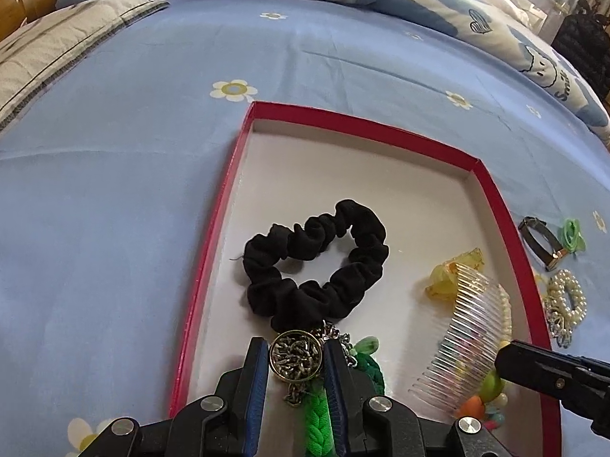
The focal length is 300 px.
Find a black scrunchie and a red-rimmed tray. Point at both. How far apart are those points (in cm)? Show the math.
Black scrunchie: pixel (296, 308), depth ≈ 13.4 cm
Red-rimmed tray: pixel (296, 160), depth ≈ 20.9 cm
Gap in the image plane ≈ 9.9 cm
Depth gap = 20.9 - 13.4 = 7.5 cm
Straight-line distance = √(gap in the image plane² + depth gap²) = √(9.9² + 7.5²) = 12.4 cm
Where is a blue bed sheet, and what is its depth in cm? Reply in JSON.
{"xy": [56, 275], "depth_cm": 13.6}
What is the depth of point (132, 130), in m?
0.202
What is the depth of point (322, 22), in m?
0.401
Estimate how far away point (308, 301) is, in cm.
13.6
